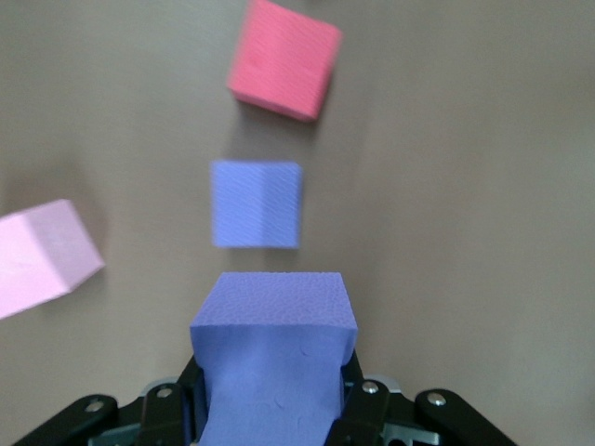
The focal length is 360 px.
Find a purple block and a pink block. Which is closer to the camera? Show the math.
Purple block: pixel (273, 334), depth: about 12.8 cm
Pink block: pixel (285, 55), depth: about 23.6 cm
Depths: 12.8 < 23.6
Closer: purple block
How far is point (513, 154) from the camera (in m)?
0.326
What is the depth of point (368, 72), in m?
0.299
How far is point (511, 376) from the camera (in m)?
0.381
